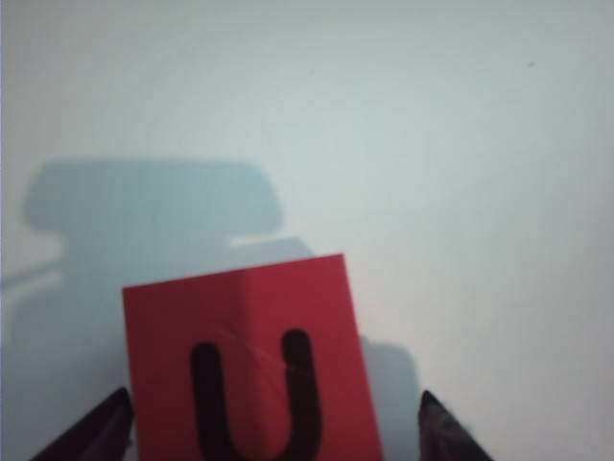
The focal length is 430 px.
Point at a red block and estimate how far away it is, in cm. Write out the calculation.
Pixel: (247, 367)
Endpoints: (132, 383), (362, 357)
Size in the image = sqrt((362 - 132)**2 + (383 - 357)**2) = 231 px
Physical size ~ 5.0 cm
Depth = focal length * physical size / size in the image = 430 * 5.0 / 231 = 9.3 cm
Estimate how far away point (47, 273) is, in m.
0.15
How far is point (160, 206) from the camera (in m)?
0.15
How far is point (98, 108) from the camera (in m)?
0.16
